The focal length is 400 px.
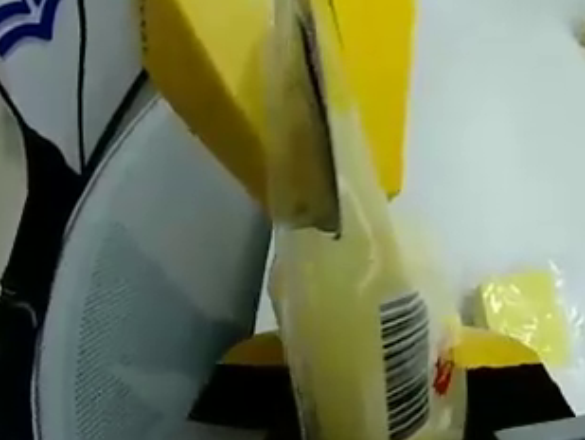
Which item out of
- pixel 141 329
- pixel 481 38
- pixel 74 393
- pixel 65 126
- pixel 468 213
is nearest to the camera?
pixel 74 393

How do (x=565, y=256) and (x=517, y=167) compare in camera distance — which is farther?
(x=517, y=167)

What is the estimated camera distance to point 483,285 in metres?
0.32

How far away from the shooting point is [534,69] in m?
0.49

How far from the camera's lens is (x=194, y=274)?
392 mm

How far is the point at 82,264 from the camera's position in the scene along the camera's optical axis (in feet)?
0.99

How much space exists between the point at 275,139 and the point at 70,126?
1.84 metres

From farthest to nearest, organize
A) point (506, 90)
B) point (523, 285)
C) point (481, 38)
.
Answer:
point (481, 38) → point (506, 90) → point (523, 285)

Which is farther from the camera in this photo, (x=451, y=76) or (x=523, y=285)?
(x=451, y=76)

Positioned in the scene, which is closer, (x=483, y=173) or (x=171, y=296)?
(x=171, y=296)

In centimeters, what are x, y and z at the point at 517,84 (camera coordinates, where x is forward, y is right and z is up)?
(48.2, 31.9, 18.9)

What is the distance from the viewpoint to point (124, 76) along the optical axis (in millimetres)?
1840

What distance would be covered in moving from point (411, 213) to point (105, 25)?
182.1 cm

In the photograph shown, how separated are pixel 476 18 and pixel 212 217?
559 millimetres

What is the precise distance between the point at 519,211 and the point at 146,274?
384mm

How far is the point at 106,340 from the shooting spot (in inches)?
12.03

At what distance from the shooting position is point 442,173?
1.420 feet

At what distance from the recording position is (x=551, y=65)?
1.600 feet

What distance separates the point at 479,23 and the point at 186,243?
1.919 feet

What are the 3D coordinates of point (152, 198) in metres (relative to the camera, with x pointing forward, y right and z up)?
(0.359, -0.132, 0.016)

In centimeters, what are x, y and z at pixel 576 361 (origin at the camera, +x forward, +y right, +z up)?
(29.0, 25.2, -14.7)

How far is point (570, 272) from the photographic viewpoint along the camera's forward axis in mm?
335

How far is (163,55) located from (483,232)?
394mm
